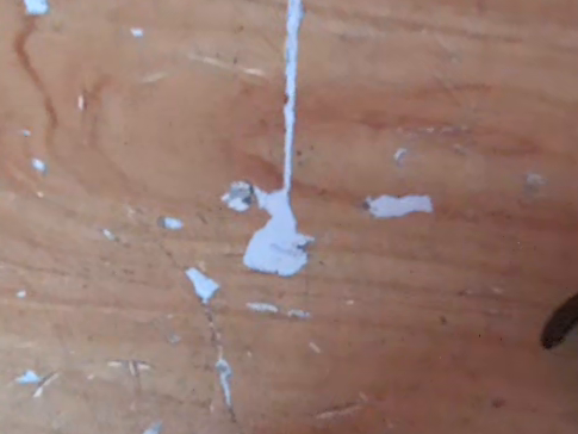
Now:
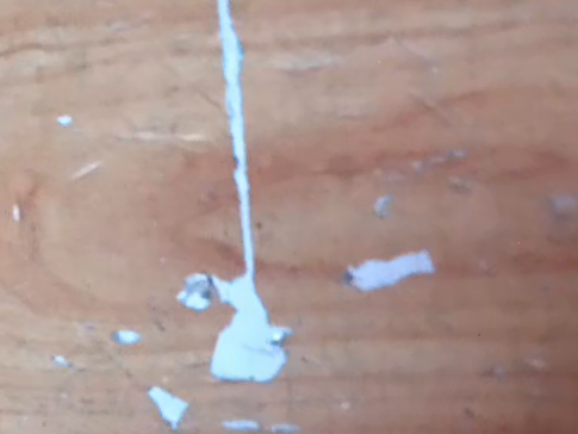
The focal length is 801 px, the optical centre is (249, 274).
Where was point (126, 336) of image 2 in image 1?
[171, 223]
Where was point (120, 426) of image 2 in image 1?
[157, 295]
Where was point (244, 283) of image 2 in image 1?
[280, 196]
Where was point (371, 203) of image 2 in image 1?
[392, 152]
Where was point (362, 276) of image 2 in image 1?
[377, 206]
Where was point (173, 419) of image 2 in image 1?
[205, 295]
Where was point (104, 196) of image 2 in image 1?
[165, 103]
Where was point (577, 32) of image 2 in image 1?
[561, 57]
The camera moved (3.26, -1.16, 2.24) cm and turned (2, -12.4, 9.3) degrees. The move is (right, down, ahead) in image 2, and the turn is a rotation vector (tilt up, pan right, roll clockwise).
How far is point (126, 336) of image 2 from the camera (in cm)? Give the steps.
Same point in image 1: (171, 223)
Lens distortion: small
Without the rotation = (171, 223) rotated by (-2, 12.4, -9.3) degrees = (339, 250)
Shift in x = 339 - 126 = 213 px
Pixels from centre = 339 - 249 = 90 px
Depth = (focal length · move right - pixels from centre · move ahead) / shift = (801 · 3.26 - 90 · 2.24) / 213 = (2611.26 - 201.6) / 213 = 2409.66 / 213 = 11.3 cm
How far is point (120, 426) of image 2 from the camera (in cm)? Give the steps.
Same point in image 1: (157, 295)
Lens distortion: small, but non-square pixels can throw off triangulation
Depth by eye ≈ 11.1 cm
